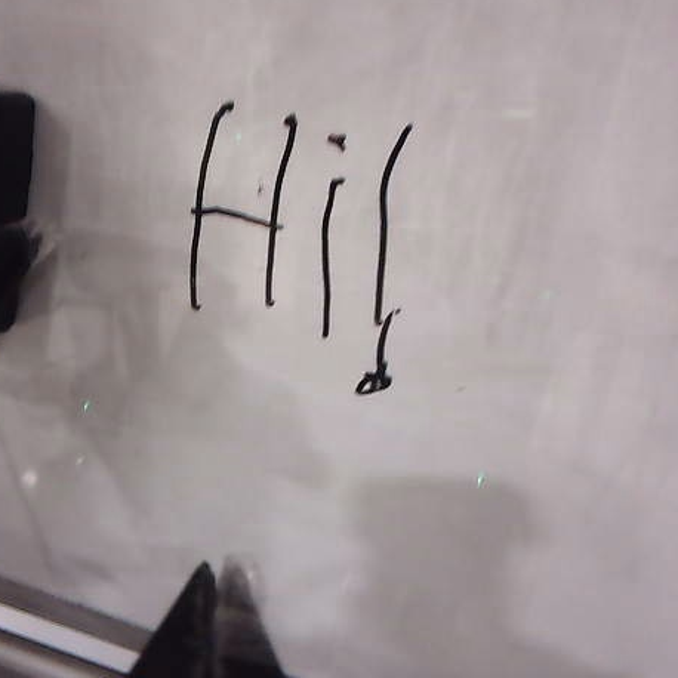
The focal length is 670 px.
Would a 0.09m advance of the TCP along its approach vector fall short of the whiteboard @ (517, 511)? yes
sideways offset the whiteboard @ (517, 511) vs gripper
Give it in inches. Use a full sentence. The left/right displacement of the whiteboard @ (517, 511) relative to the tool tip is 4.6in right.
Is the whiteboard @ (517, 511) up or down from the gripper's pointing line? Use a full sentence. For pointing at the whiteboard @ (517, 511), the required vertical shift in gripper coordinates is down.
